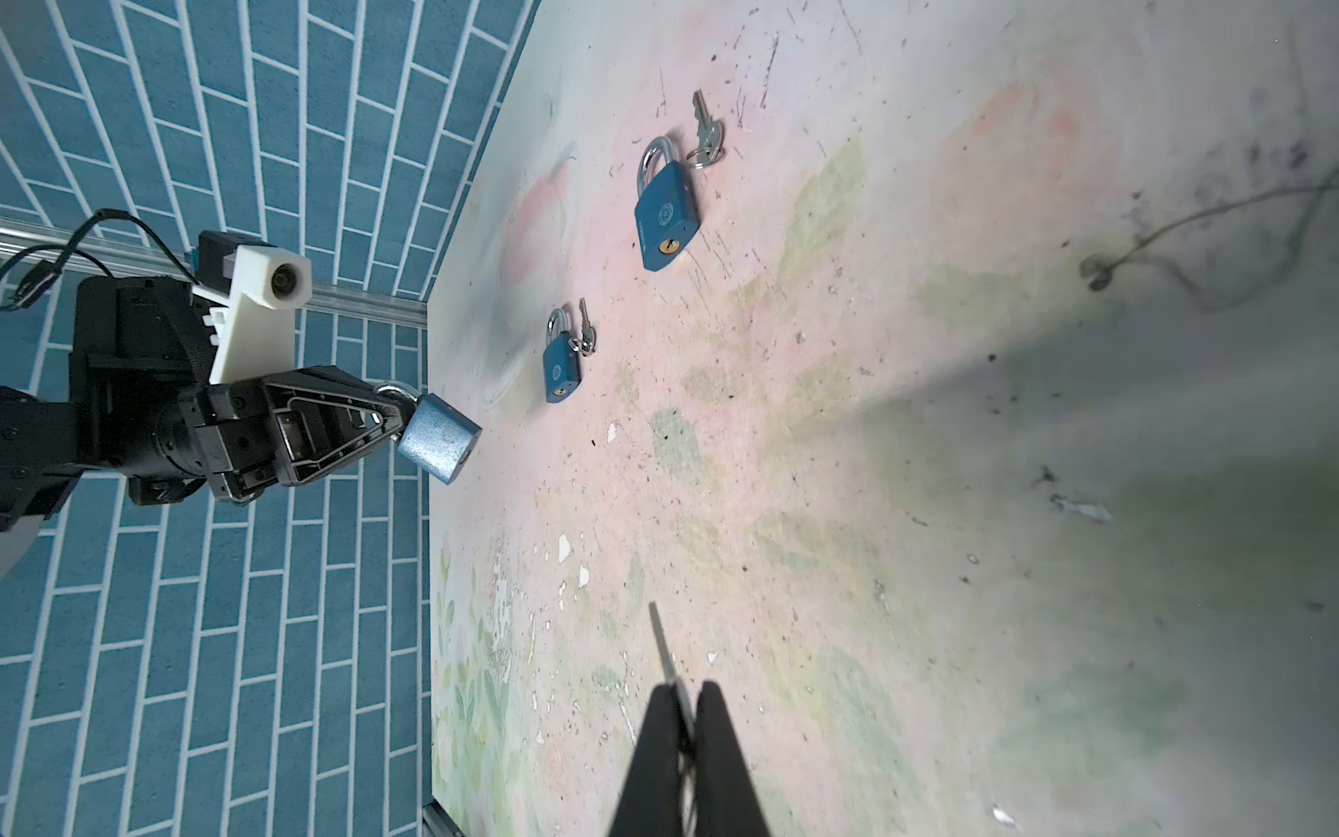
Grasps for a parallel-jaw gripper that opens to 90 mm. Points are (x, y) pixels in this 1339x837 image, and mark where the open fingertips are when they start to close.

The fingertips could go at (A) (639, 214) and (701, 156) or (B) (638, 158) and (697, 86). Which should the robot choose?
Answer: A

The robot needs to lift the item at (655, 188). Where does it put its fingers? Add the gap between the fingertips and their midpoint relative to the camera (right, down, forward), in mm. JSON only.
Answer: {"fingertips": [[658, 287], [673, 120]], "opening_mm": 83, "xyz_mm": [-8, -117, 253]}

